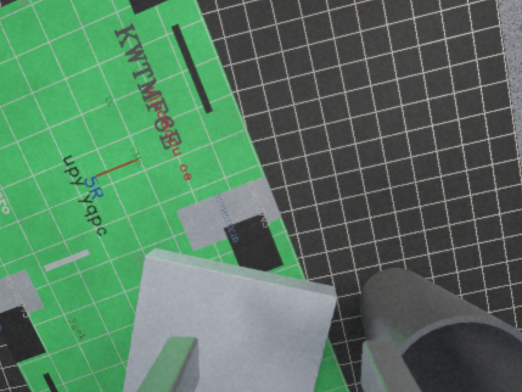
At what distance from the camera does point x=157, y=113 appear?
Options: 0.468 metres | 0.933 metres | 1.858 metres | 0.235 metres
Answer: 0.235 metres
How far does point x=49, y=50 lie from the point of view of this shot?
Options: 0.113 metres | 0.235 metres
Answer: 0.235 metres
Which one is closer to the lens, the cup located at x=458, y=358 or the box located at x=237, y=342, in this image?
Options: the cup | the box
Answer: the cup
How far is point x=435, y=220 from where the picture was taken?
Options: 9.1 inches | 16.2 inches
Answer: 9.1 inches
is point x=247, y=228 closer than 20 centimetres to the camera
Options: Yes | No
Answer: No
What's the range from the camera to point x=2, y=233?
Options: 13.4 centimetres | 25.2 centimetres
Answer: 25.2 centimetres
